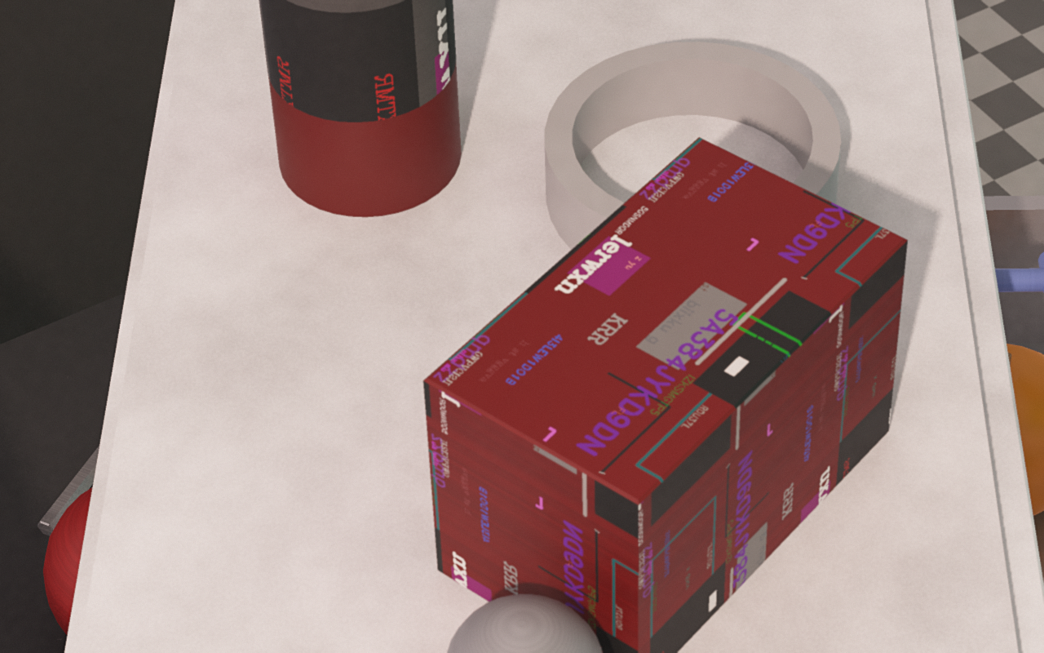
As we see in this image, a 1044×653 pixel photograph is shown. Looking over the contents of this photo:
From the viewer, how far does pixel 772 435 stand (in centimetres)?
72.8

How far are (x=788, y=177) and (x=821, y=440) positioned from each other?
14.5 centimetres

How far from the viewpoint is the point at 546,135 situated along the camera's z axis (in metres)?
0.860

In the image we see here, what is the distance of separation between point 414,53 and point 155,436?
0.462 feet

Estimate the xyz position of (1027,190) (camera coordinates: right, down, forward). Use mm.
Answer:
(498, -134, 2680)

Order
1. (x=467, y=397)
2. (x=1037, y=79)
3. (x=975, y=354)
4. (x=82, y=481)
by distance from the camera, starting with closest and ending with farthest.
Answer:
(x=467, y=397)
(x=975, y=354)
(x=82, y=481)
(x=1037, y=79)

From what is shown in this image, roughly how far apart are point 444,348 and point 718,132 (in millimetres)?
132

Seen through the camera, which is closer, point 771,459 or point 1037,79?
point 771,459

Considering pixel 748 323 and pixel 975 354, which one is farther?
pixel 975 354

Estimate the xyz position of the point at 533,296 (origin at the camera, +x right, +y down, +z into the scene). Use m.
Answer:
(0.003, -0.008, 0.731)

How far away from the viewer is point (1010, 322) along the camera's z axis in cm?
110.2

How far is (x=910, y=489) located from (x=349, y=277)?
19.0 cm

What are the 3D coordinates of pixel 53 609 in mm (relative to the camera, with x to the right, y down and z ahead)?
(-194, 117, 1125)

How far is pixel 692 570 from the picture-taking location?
2.379 ft

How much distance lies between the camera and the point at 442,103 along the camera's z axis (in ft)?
2.809

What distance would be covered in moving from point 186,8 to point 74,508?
26.5cm

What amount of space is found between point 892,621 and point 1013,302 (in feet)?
1.211

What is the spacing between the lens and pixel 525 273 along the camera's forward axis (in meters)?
0.851

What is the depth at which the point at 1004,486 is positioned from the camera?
0.796 meters

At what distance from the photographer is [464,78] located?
3.014ft

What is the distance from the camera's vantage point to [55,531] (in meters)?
1.126

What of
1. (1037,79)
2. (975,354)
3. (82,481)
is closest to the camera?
(975,354)
